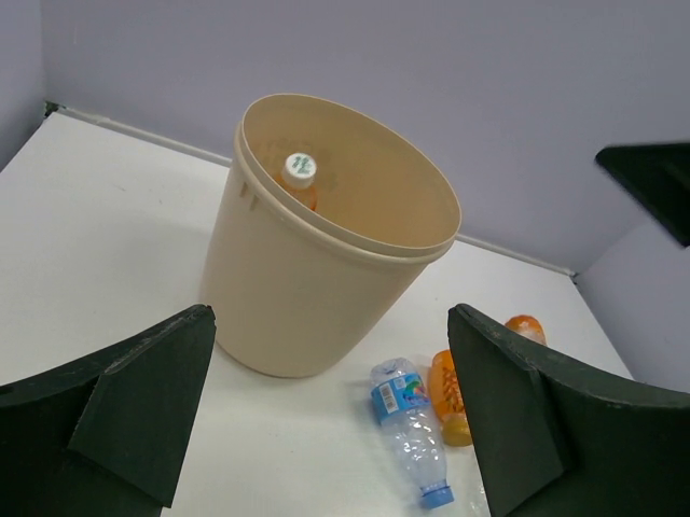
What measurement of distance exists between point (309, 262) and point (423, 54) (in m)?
0.484

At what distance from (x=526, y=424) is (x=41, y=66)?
0.789 metres

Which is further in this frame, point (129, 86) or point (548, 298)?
point (548, 298)

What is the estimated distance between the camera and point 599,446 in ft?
0.208

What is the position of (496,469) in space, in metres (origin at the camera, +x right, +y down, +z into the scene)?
(0.038, 0.052, 0.106)

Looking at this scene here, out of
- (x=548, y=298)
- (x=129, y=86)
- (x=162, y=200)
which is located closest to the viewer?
(x=162, y=200)

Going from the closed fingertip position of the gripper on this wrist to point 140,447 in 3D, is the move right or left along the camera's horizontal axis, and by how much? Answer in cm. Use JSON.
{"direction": "left", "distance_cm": 4.2}

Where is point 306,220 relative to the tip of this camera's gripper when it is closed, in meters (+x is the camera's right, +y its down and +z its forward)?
(-0.026, -0.051, 0.176)

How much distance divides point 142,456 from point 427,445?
42.1cm

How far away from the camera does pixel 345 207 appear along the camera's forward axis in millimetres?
556

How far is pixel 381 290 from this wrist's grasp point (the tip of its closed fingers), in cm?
23.9

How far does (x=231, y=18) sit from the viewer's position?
0.608 m

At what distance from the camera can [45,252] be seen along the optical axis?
469mm

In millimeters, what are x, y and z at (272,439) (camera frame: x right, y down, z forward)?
(-79, 182, 436)

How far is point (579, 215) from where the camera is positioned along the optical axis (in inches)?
37.06

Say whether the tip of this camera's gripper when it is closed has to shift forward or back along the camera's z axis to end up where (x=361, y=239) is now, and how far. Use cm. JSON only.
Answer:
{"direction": "forward", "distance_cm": 17.9}

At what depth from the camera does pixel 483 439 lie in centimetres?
11.6

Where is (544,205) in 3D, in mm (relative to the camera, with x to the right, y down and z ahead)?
(428, -130, 912)

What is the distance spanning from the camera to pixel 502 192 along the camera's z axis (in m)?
0.878

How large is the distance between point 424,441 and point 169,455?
402mm

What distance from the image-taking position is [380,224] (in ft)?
1.747

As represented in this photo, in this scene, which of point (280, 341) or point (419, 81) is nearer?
point (280, 341)

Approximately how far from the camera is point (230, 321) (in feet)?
1.447

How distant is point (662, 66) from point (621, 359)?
593mm

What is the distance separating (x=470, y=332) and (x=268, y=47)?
2.103 ft

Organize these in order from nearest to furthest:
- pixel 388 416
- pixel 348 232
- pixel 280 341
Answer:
pixel 348 232 → pixel 280 341 → pixel 388 416
